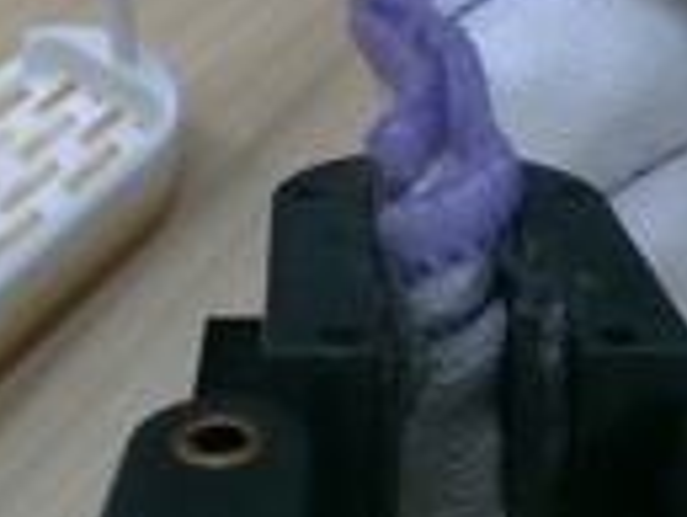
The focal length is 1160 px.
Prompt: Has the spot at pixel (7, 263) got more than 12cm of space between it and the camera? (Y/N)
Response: Y

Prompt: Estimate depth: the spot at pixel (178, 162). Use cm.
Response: 34.5cm

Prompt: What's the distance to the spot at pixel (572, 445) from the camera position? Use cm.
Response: 7.6cm

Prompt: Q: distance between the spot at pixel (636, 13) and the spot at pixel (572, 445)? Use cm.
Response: 6.9cm

